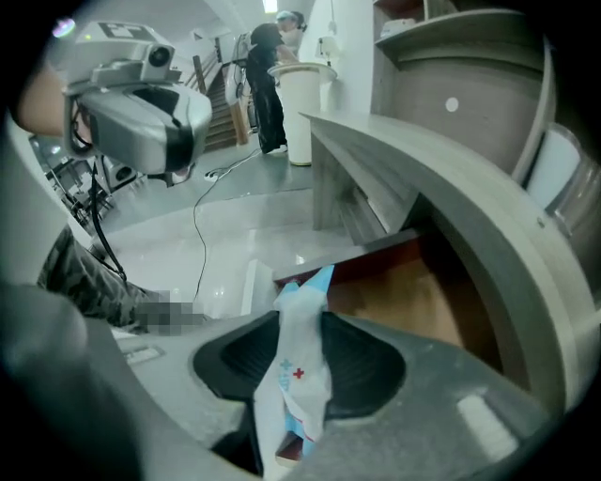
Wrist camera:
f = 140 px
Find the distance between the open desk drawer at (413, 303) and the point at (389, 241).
About 7.8 cm.
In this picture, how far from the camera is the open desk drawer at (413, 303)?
About 12.3 cm.
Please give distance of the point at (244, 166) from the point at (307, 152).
About 60.0 cm.
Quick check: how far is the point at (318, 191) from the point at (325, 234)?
About 34.6 cm.
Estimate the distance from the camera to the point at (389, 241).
About 12.4 cm.
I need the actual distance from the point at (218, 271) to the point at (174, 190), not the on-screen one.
About 104.3 cm.
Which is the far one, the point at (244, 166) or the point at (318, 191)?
The point at (244, 166).
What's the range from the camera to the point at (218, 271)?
About 89.7 cm.
